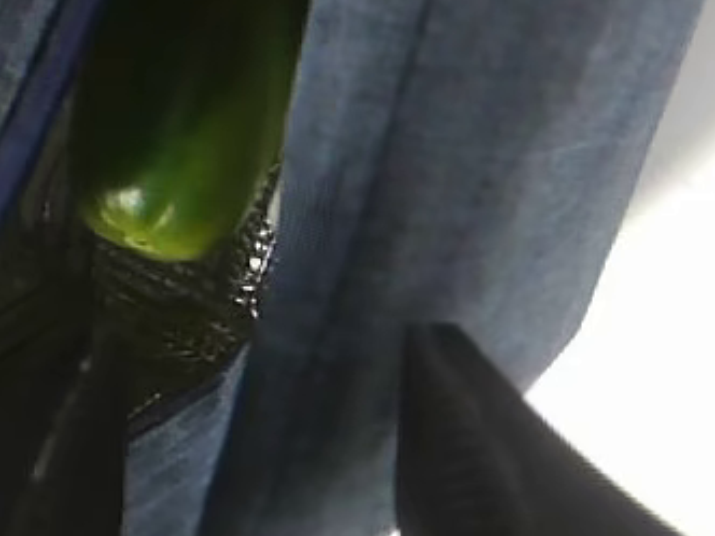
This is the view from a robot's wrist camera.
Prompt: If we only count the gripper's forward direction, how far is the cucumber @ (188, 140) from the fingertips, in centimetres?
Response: 9.9

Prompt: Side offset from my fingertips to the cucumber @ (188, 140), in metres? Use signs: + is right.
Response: -0.012

